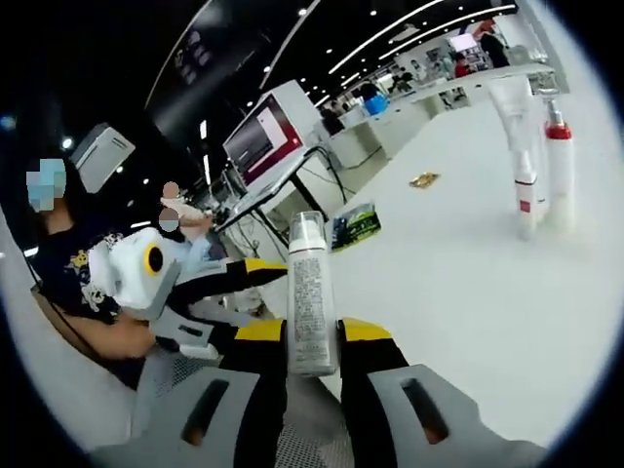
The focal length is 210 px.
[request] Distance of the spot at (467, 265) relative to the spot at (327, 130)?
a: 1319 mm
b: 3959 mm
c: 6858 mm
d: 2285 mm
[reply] b
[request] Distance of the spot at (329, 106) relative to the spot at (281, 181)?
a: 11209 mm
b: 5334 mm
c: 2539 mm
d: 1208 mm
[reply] b
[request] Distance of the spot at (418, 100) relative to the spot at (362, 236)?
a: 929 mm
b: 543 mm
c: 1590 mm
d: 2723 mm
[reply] d
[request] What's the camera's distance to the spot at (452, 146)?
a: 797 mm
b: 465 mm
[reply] b
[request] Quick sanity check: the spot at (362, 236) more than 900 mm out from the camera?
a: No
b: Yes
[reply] a
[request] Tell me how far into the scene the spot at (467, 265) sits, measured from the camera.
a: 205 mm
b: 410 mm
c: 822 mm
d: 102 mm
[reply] a
